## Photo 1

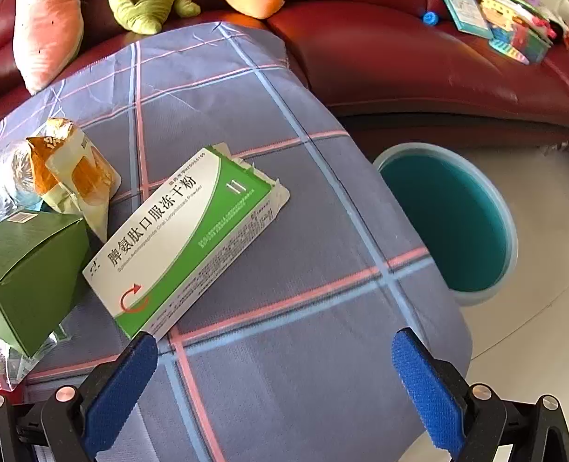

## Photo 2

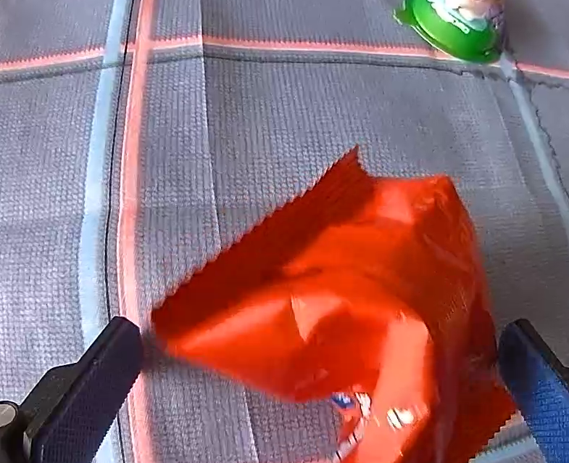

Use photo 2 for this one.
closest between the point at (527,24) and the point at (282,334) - The point at (282,334).
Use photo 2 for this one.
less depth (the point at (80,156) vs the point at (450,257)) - The point at (450,257).
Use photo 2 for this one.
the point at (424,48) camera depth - 17 cm.
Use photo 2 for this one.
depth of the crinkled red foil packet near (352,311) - 8 cm.
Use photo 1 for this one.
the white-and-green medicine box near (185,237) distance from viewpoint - 19 cm.
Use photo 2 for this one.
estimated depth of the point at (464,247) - 10 cm.
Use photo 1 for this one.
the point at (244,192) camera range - 20 cm.
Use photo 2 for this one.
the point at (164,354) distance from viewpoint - 12 cm.
